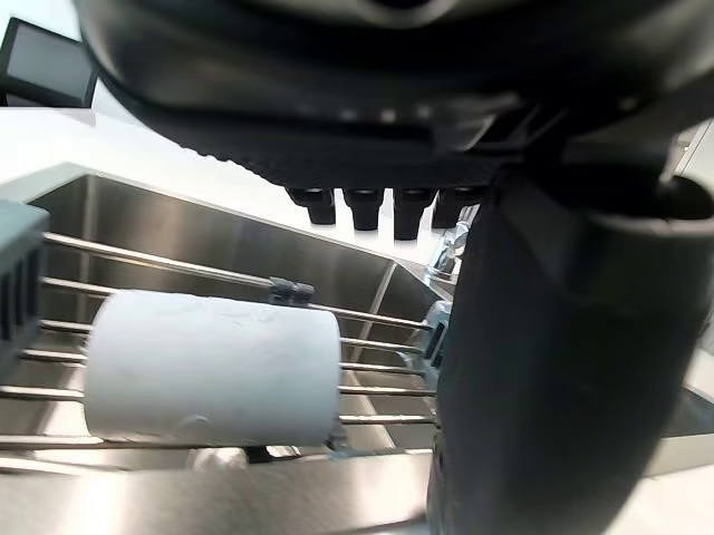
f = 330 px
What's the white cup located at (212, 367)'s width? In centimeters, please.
7.1
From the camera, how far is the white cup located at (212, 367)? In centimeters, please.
14.9
